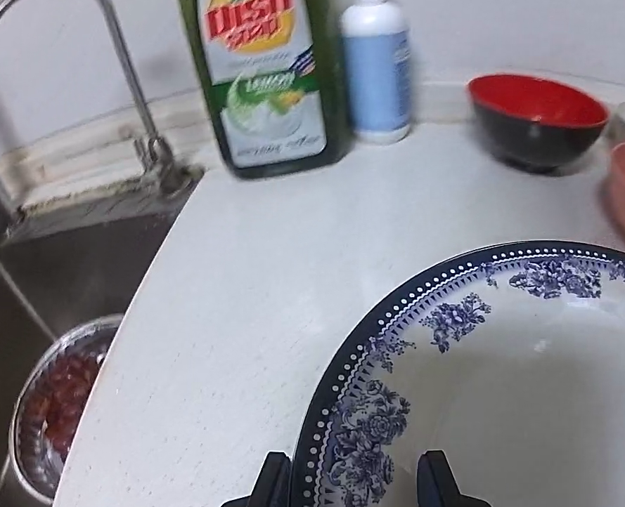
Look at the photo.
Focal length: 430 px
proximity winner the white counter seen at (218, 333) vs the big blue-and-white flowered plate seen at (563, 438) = the big blue-and-white flowered plate
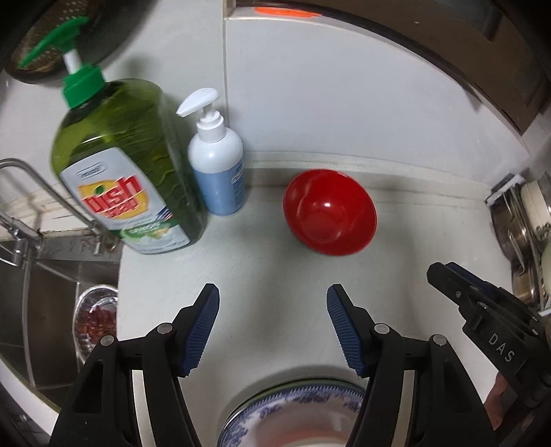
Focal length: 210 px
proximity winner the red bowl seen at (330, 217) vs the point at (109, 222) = the point at (109, 222)
